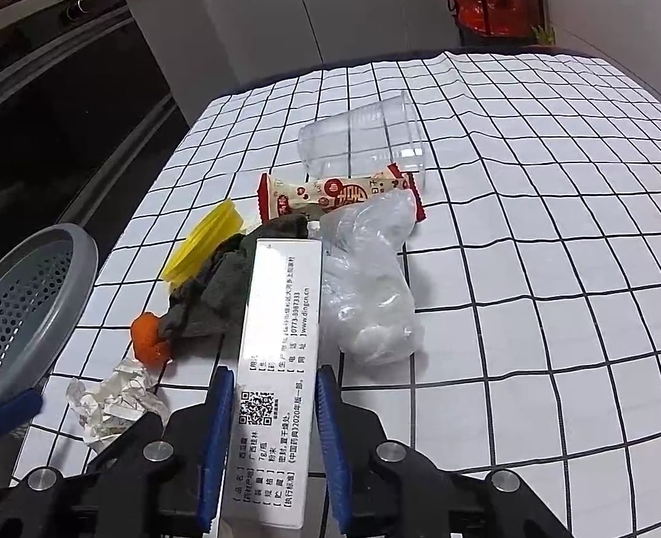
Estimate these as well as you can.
What's the z-distance of the spot at x=60, y=23 from the camera? A rough figure will do. Don't use digits.
Answer: Fifty-one centimetres.
The spot at x=464, y=321 — depth? A rough figure will do. Don't use digits.
Answer: Twenty-one centimetres.
Compute the norm of the vector from the spot at x=61, y=300 to the spot at x=513, y=113. A rough figure will do. Don't use digits.
Answer: Forty-eight centimetres.
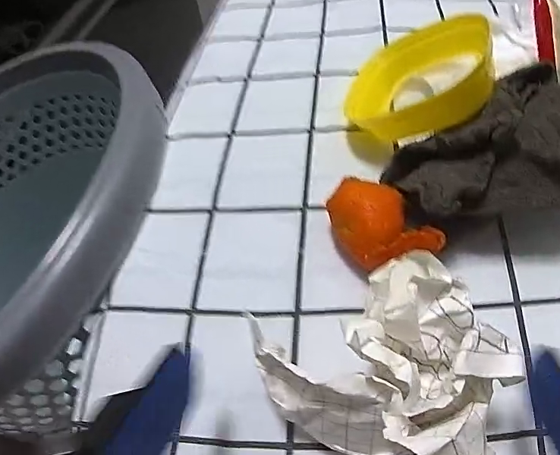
What's the z-distance of the spot at x=121, y=244 from the camera? A rough figure will do. Don't use digits.
Answer: Nineteen centimetres.
The spot at x=64, y=132 — depth? A rough figure will do. Don't use digits.
Answer: Thirty-four centimetres.
Compute the norm of the vector from the spot at x=346, y=395 to the spot at x=401, y=442. A rough figure will do. Don't use digits.
Answer: Two centimetres.
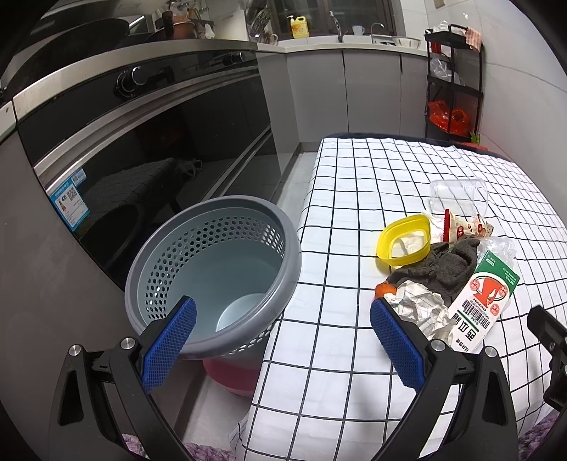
What's the z-distance of the spot at x=153, y=193 from the camera? A rough figure will do. Don't use digits.
Answer: Thirty-six centimetres.
The spot at x=402, y=69 — depth? A rough figure will do. Don't use digits.
Answer: Eighty-six centimetres.
Compute the norm of the vector from the spot at x=284, y=228 to the spot at x=104, y=194. A rough figure will do. Don't use digits.
Answer: Twenty-nine centimetres.
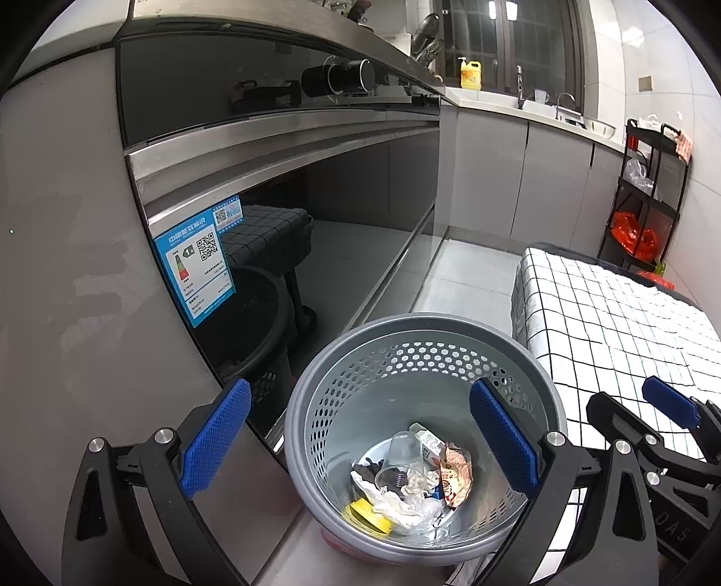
What's the z-distance of the spot at x=337, y=382 from the camera? A rough figure will do. Don't use digits.
Answer: Thirty centimetres.
The spot at x=135, y=400 — depth? A rough figure will do. Don't use digits.
Answer: Twelve centimetres.
Compute the norm of the vector from the spot at x=135, y=400 to the spot at x=362, y=476. A rough figure will do. Don't use digits.
Answer: Thirty-two centimetres.
